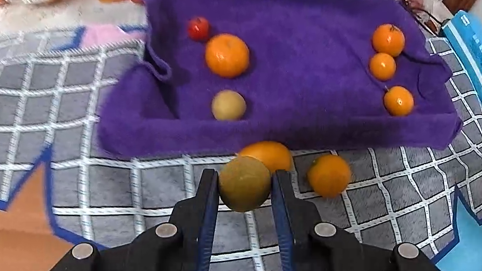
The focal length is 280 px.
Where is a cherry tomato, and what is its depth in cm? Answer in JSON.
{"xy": [197, 29], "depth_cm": 27.0}
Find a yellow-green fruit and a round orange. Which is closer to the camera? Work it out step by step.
Yellow-green fruit: pixel (244, 179), depth ≈ 11.2 cm
Round orange: pixel (227, 53), depth ≈ 24.2 cm
Compare the depths: 11.2 < 24.2
Closer to the camera: yellow-green fruit
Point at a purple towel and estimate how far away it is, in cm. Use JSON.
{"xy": [310, 90], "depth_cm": 27.1}
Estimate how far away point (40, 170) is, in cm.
18.1
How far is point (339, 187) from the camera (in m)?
0.202
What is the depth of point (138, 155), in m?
0.202
